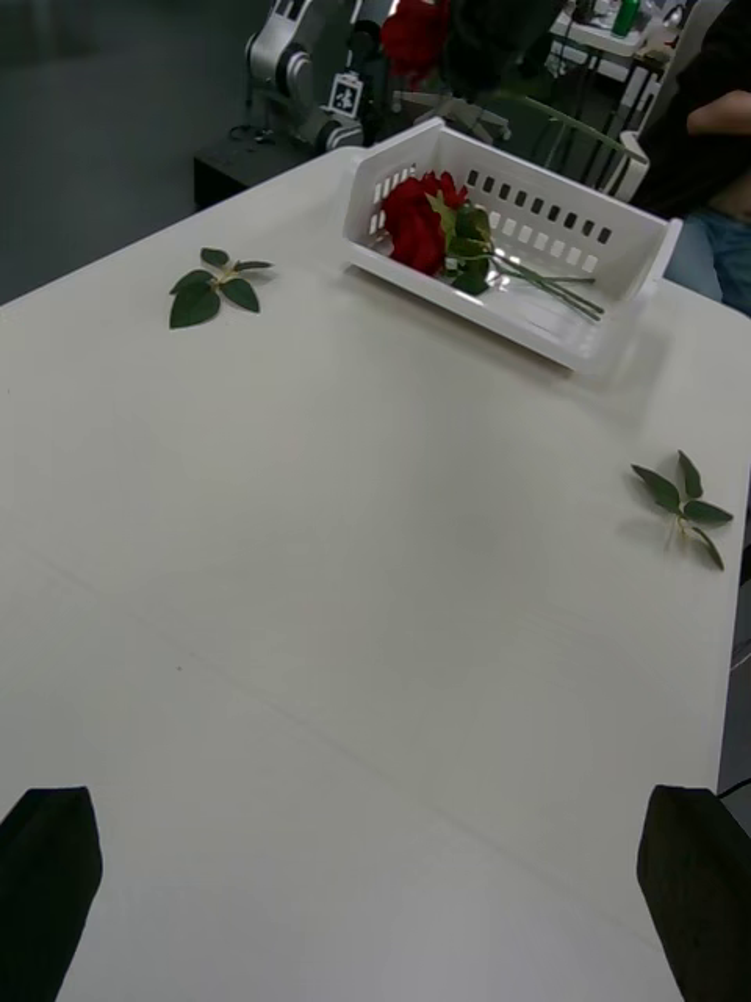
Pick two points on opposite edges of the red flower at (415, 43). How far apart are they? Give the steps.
Actual span ~ 6.4 cm
Endpoints: (382, 43), (445, 43)
Span in pixels = 445 - 382 = 63 px
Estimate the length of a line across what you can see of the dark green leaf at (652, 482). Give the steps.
Actual span ~ 6.0 cm
Endpoints: (635, 465), (679, 509)
Span in pixels = sqrt((679 - 635)**2 + (509 - 465)**2) = 62 px
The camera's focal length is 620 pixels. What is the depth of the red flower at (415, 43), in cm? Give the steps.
Distance = focal length * actual span / span in pixels = 620 * 6.4 / 63 = 63.0 cm
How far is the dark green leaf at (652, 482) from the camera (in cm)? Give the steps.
Distance = focal length * actual span / span in pixels = 620 * 6.0 / 62 = 60.0 cm
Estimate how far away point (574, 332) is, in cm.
75.5
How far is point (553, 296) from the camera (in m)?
0.803
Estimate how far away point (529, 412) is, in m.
0.648
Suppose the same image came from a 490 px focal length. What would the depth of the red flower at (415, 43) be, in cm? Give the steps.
Distance = focal length * actual span / span in pixels = 490 * 6.4 / 63 = 49.8 cm
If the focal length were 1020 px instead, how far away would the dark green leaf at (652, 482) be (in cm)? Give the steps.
Distance = focal length * actual span / span in pixels = 1020 * 6.0 / 62 = 98.7 cm
